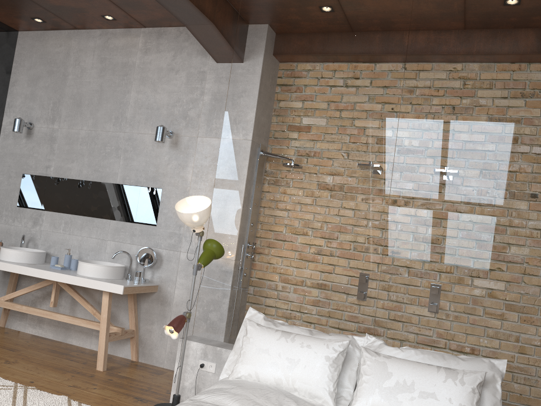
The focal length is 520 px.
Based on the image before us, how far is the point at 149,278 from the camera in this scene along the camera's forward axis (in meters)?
5.10

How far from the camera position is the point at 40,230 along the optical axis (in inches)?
222

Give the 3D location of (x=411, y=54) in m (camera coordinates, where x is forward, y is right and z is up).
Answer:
(3.83, 1.03, 1.08)

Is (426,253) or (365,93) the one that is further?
(365,93)

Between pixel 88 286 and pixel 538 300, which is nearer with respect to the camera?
pixel 538 300

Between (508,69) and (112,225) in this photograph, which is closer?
(508,69)

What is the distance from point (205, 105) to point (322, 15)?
5.03 ft

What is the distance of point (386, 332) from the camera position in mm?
3662

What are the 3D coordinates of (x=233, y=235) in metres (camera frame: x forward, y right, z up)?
(4.15, -0.30, -0.26)

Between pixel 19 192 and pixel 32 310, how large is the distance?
1.39m

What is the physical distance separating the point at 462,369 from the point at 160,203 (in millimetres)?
3157

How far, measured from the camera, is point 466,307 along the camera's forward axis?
3506 millimetres

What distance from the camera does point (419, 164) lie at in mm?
3717

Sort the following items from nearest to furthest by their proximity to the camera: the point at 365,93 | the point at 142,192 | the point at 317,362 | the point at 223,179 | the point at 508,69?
the point at 317,362 < the point at 508,69 < the point at 365,93 < the point at 223,179 < the point at 142,192

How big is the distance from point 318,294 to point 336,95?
4.95 feet

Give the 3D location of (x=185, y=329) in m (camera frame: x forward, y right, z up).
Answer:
(3.80, -0.62, -0.92)

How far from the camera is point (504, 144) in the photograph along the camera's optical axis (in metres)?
3.54

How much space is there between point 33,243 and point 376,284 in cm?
385

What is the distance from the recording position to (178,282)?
4.99m

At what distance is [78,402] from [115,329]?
117 centimetres

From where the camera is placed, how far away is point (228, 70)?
5064 millimetres

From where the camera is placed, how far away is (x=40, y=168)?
5740 millimetres

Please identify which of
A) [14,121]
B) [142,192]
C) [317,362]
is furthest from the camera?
[14,121]
